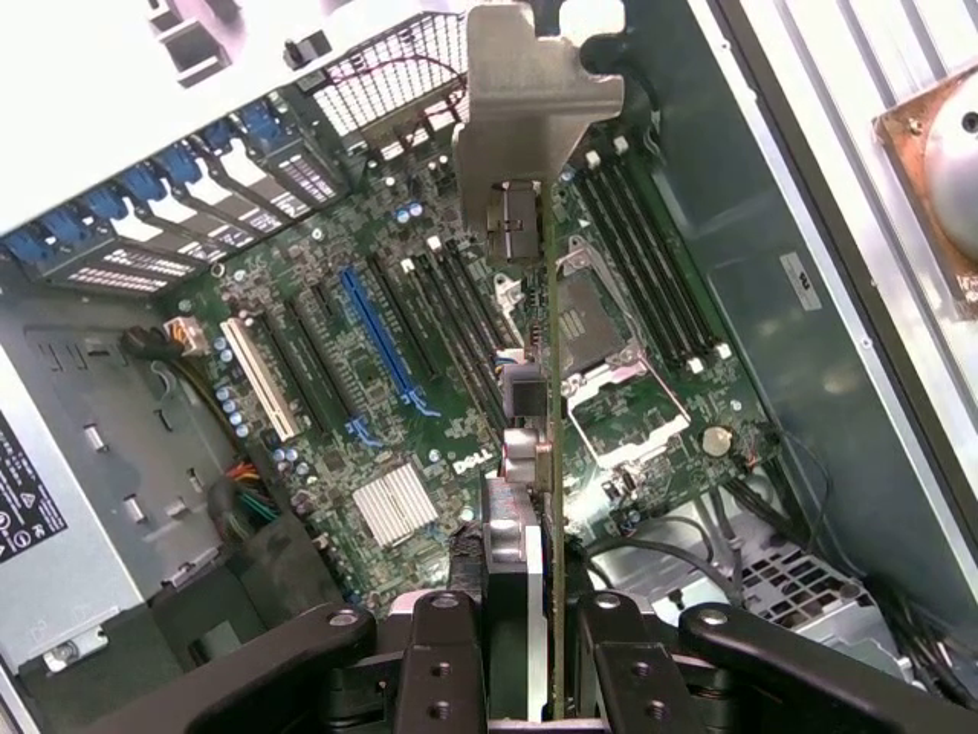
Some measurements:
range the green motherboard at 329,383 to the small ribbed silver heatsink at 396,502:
9 cm
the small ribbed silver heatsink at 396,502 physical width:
4 cm
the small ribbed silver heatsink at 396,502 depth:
40 cm
